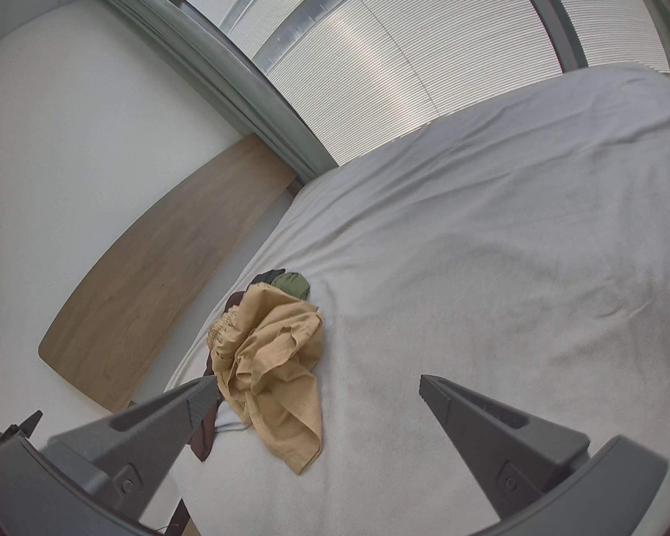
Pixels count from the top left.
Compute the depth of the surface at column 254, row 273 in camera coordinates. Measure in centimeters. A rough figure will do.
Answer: About 78 centimeters from the camera.
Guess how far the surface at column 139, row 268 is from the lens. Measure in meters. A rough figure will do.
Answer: The surface at column 139, row 268 sits about 0.63 meters away.
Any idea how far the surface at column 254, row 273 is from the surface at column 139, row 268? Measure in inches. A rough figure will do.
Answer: Somewhere around 18 inches.
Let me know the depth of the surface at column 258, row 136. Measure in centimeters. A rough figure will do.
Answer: Close to 116 centimeters.
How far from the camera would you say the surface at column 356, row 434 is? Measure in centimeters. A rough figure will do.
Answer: The camera is 22 centimeters from the surface at column 356, row 434.
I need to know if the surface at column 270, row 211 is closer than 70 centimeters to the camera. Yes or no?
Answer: no
